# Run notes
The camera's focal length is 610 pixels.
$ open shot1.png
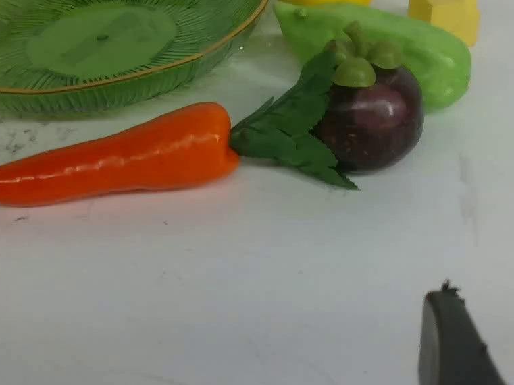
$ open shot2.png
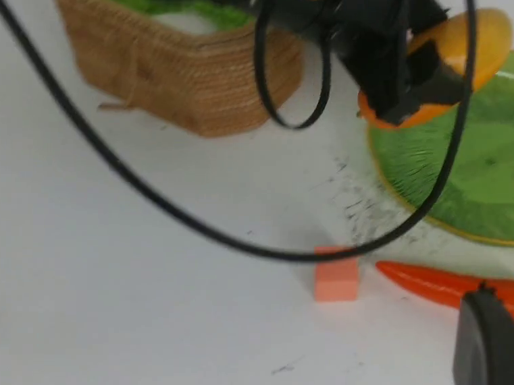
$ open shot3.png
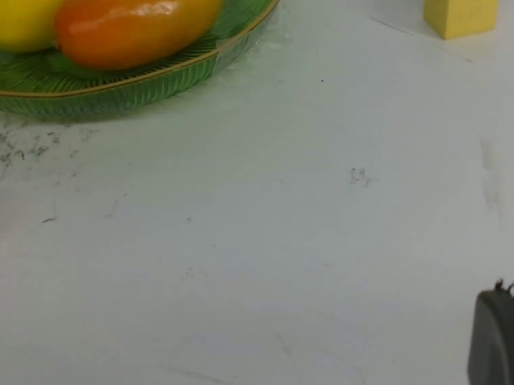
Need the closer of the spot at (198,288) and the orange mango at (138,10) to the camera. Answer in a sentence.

When the spot at (198,288) and the orange mango at (138,10) are compared by distance to the camera, the closer is the spot at (198,288).

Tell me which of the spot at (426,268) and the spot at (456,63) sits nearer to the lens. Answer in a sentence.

Between the spot at (426,268) and the spot at (456,63), the one closer to the camera is the spot at (426,268).

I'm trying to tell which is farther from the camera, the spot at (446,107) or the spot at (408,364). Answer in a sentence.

Of the spot at (446,107) and the spot at (408,364), the one sitting further away is the spot at (446,107).

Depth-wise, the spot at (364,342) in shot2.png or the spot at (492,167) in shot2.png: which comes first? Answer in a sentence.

Of the spot at (364,342) in shot2.png and the spot at (492,167) in shot2.png, the shallower in depth is the spot at (364,342) in shot2.png.

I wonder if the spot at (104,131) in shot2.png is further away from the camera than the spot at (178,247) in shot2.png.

yes

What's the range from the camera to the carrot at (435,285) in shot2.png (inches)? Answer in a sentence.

Relative to the camera, the carrot at (435,285) in shot2.png sits at a depth of 20.1 inches.

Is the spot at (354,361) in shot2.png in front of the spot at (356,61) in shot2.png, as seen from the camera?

no

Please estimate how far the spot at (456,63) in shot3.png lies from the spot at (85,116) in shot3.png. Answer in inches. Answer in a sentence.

The Euclidean distance from the spot at (456,63) in shot3.png to the spot at (85,116) in shot3.png measures 9.1 inches.

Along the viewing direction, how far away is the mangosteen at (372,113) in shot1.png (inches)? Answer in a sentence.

The estimated depth of the mangosteen at (372,113) in shot1.png from the camera is 11.4 inches.

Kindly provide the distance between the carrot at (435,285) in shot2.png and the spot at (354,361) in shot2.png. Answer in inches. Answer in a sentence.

The distance separating the carrot at (435,285) in shot2.png and the spot at (354,361) in shot2.png is roughly 3.7 inches.

